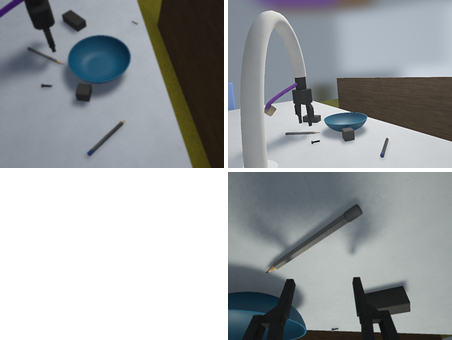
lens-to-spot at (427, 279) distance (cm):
20.0
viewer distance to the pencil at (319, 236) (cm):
11.6
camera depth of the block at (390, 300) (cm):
20.1
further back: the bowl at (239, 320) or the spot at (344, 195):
bowl at (239, 320)
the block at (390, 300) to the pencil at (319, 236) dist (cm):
15.2
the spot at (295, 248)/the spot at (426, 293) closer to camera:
spot at (295, 248)
